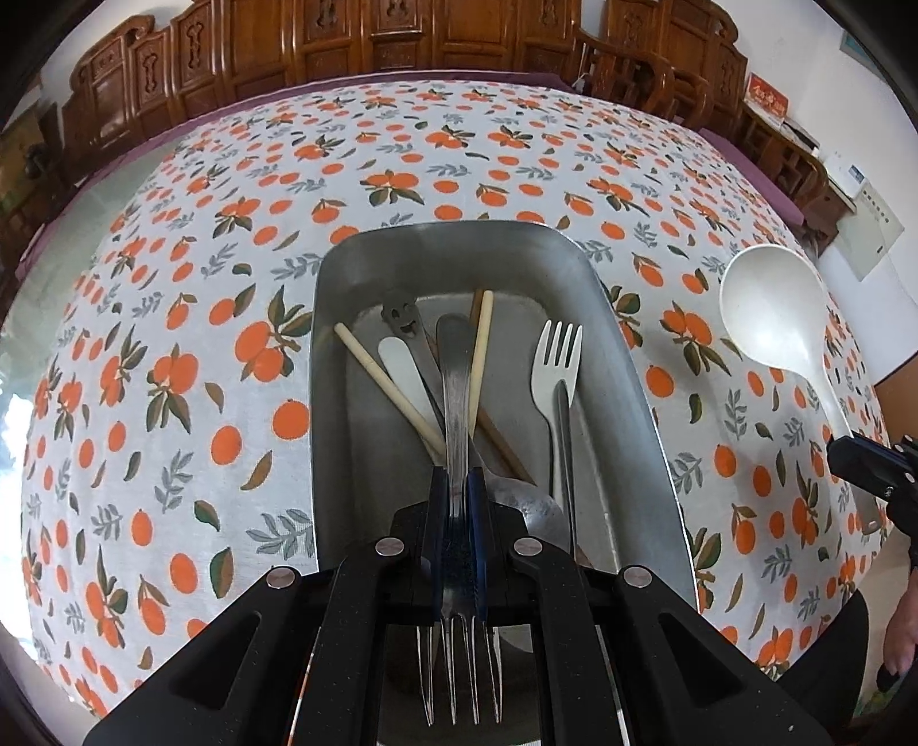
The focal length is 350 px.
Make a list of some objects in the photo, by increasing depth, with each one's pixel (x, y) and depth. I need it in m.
- metal spoon: [545, 520]; 0.126 m
- metal spoon: [545, 520]; 0.126 m
- wooden chopstick: [434, 438]; 0.141 m
- gray metal tray: [369, 463]; 0.155 m
- wooden chopstick: [516, 466]; 0.158 m
- white fork: [556, 358]; 0.170 m

